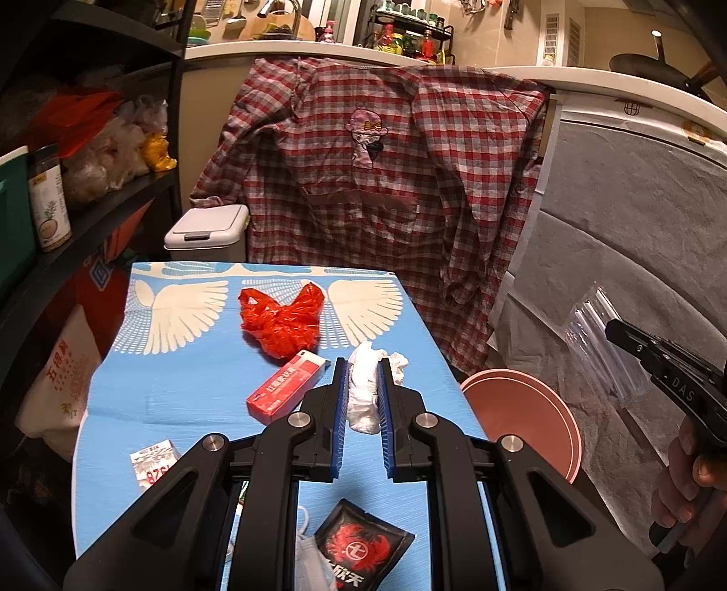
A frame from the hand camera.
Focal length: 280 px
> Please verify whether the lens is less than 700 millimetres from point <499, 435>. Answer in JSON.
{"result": true}
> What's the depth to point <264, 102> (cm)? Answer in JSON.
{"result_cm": 55.0}
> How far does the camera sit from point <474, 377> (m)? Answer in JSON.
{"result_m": 0.411}
